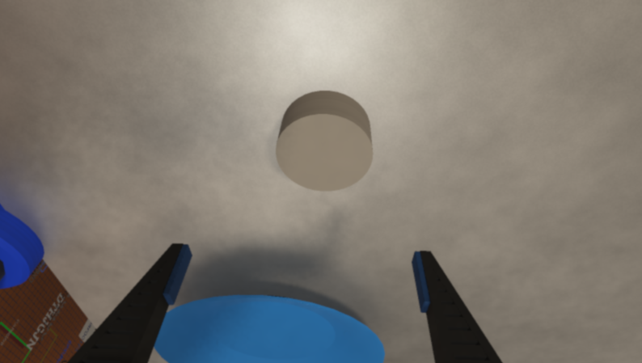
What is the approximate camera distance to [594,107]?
0.571 ft

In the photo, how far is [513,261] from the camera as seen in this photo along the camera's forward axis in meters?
0.259

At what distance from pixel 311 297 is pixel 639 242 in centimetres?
23.9

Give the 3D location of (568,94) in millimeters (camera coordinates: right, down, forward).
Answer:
(118, -41, 170)

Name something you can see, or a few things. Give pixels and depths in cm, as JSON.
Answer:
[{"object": "plate", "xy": [267, 339], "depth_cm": 35.1}, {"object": "cylinder", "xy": [324, 141], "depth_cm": 16.9}]

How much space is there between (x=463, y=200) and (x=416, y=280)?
10.4 centimetres

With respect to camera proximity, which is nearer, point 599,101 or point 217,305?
point 599,101

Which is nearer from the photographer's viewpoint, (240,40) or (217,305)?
(240,40)

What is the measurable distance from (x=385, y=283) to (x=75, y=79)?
240 mm

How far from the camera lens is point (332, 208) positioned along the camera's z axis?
23.0 centimetres

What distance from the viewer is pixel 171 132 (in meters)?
0.196

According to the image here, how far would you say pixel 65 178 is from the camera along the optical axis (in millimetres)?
223

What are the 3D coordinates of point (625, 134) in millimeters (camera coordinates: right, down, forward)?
(158, -24, 183)

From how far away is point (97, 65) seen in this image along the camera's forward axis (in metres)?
0.172

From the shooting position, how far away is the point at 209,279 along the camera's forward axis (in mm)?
292

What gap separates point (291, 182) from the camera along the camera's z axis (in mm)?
217

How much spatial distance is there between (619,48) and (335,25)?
0.409 ft

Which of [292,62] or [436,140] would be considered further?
[436,140]
